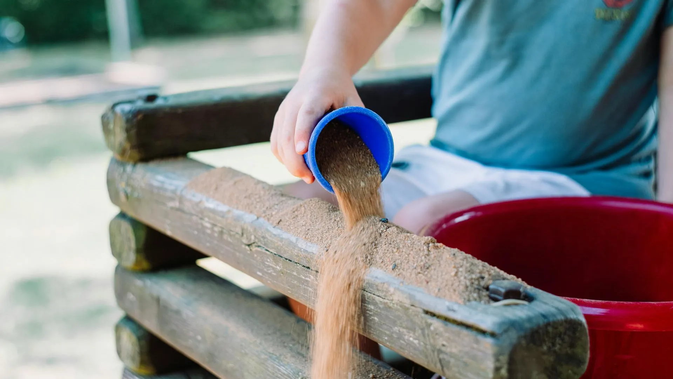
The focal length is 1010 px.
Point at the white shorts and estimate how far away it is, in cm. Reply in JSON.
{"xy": [466, 177], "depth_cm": 101.5}
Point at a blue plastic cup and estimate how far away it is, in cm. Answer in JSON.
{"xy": [362, 129], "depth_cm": 80.0}
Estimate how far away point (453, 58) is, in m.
1.099
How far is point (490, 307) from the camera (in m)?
0.613
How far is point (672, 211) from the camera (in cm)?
84.6
